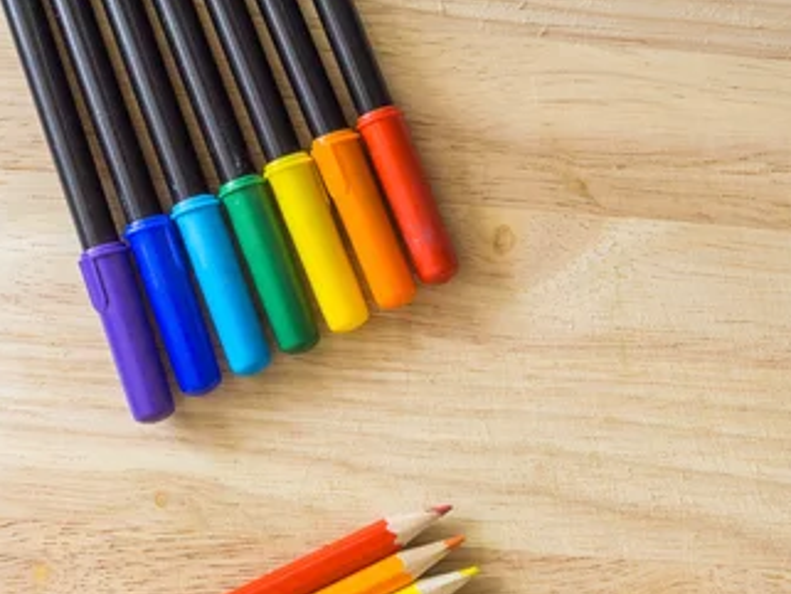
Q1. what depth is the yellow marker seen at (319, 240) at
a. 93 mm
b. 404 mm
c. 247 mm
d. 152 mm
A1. b

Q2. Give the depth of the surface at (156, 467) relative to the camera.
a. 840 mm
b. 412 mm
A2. b

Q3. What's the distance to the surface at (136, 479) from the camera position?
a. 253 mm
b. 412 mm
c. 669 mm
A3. b

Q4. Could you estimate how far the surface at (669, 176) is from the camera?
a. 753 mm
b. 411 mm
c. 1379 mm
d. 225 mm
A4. b

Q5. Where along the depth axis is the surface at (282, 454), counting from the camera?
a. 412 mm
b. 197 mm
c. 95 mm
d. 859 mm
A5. a

